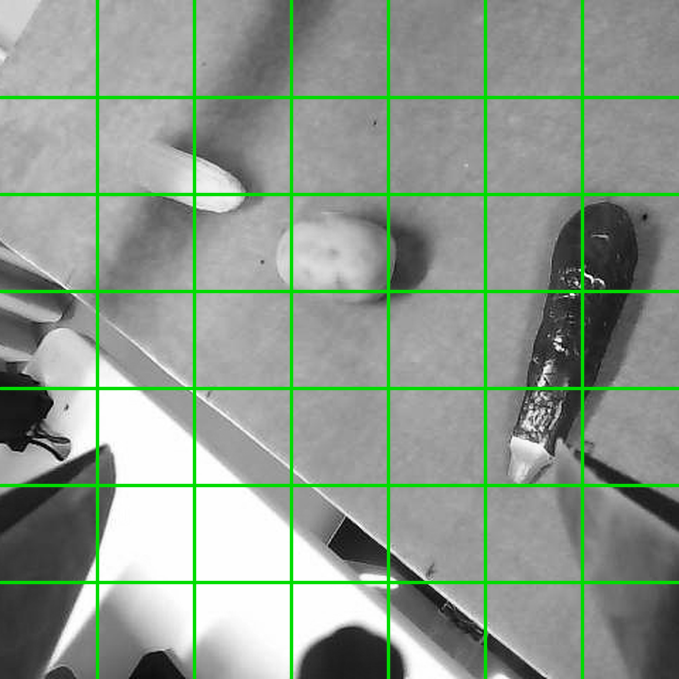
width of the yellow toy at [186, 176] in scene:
4.2 centimeters
